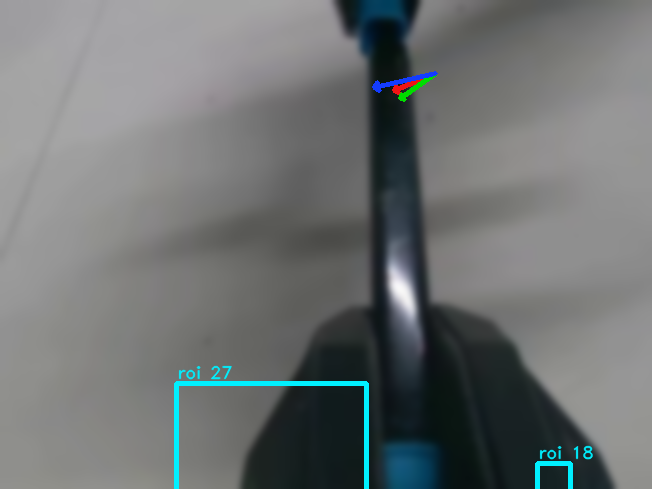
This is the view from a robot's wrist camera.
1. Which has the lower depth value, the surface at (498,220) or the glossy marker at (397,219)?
the glossy marker at (397,219)
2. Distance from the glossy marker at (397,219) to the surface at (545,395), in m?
0.043 m
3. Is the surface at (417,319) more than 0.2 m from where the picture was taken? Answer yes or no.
no
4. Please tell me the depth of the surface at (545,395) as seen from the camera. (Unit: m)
0.070 m
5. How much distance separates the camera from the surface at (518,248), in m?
0.173 m
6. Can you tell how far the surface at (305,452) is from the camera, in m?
0.066 m
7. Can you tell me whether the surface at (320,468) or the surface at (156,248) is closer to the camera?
the surface at (320,468)
